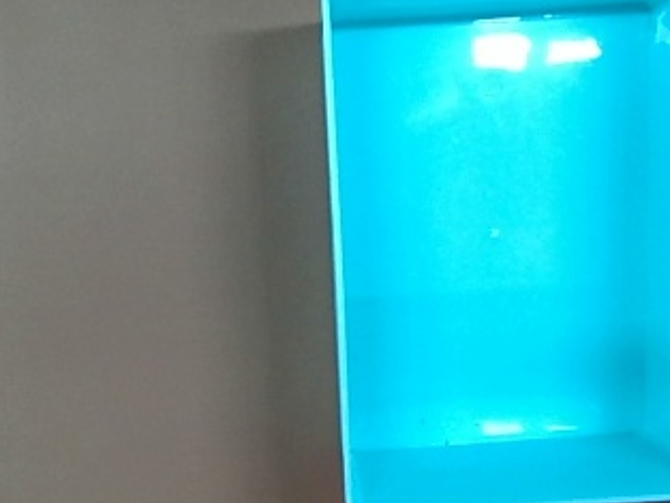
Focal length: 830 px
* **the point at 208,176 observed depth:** 571 millimeters
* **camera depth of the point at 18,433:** 569 millimeters
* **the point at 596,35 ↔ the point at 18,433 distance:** 488 millimeters
